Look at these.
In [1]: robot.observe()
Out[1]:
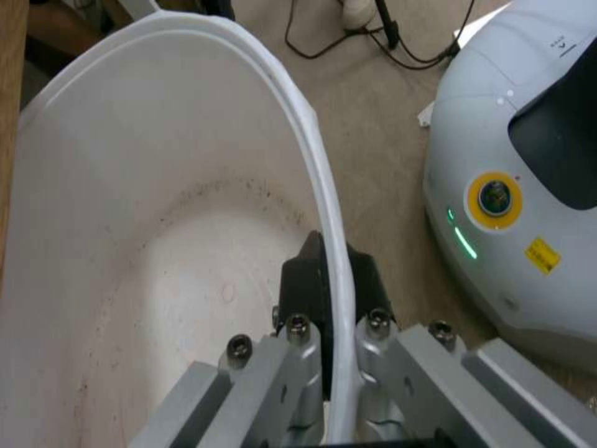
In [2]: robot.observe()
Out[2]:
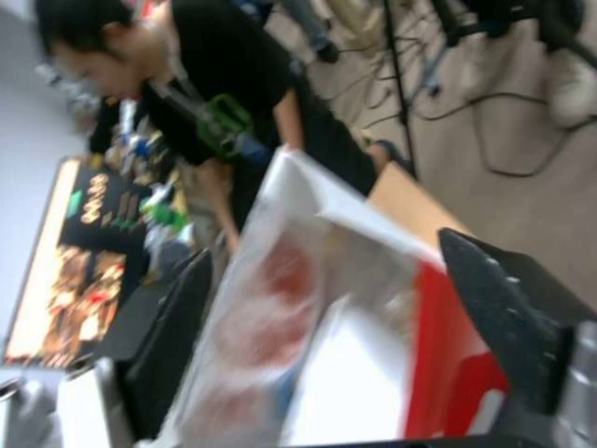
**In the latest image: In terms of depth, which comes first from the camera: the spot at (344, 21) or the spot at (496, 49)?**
spot at (496, 49)

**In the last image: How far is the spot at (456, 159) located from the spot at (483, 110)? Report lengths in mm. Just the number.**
188

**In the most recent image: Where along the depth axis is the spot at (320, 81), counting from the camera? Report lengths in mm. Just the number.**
2191

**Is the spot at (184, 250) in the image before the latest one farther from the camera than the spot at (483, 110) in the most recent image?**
No.

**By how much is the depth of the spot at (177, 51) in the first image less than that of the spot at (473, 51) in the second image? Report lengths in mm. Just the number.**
1095

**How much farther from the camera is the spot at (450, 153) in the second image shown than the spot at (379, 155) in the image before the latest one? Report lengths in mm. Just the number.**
432

